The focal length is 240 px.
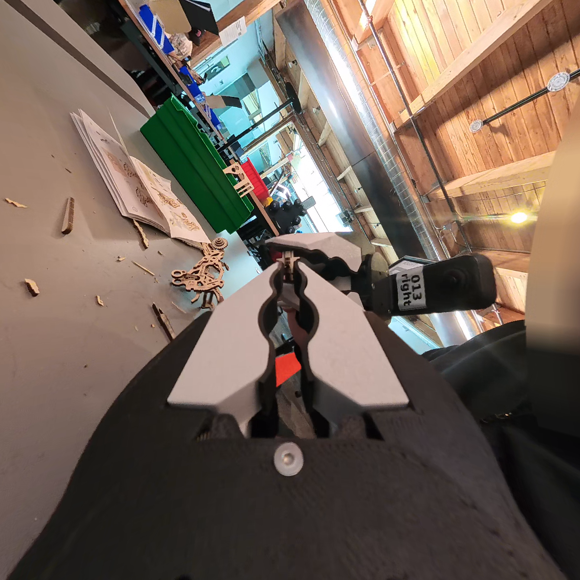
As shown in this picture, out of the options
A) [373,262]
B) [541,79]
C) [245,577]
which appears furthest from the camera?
[541,79]

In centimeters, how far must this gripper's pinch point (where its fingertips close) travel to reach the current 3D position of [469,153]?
430.2

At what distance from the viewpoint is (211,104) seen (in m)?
3.249

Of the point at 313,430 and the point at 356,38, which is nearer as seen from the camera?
the point at 313,430

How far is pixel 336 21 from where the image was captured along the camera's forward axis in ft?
10.521

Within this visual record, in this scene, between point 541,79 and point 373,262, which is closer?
point 373,262

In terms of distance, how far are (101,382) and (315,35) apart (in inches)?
213.71

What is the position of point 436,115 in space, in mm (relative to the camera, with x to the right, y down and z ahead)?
(2038, -2423, 3375)

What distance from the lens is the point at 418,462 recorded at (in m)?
0.049

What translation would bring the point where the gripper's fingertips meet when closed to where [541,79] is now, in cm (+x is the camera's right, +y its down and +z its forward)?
(224.0, -185.7, 201.4)

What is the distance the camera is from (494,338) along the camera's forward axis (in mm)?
295

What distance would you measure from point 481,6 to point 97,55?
3.515 metres

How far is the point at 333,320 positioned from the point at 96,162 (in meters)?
0.367

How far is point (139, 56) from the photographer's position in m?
2.449

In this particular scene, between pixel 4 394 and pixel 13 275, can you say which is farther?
pixel 13 275

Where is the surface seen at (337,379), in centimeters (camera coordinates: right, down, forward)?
(1.4, 2.5, 6.9)

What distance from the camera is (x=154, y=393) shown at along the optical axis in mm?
66

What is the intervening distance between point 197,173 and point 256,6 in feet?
15.543

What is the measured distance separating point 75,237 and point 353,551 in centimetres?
27.0

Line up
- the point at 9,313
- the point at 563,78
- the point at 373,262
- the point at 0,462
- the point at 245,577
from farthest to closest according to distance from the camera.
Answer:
the point at 563,78, the point at 373,262, the point at 9,313, the point at 0,462, the point at 245,577

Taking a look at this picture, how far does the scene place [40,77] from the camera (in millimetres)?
294

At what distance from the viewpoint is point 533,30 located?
80.54 inches

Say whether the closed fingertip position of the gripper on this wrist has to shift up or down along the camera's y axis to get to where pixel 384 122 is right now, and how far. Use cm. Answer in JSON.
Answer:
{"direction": "up", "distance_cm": 245.3}

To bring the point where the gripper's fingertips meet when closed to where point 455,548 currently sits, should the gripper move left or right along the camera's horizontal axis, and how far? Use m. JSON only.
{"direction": "right", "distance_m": 0.026}

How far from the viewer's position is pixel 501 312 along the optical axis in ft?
13.458

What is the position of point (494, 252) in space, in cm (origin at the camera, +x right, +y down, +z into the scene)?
(312.6, -57.9, 371.7)

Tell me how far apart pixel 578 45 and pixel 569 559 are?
3350mm
